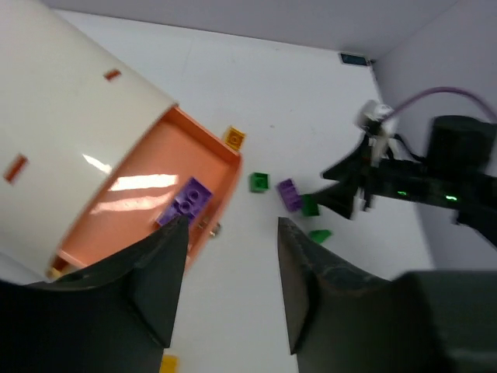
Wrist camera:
Moving straight along its axis, the tool tip reaches the level of the yellow lego located at [234, 136] after thirty-five centimetres.
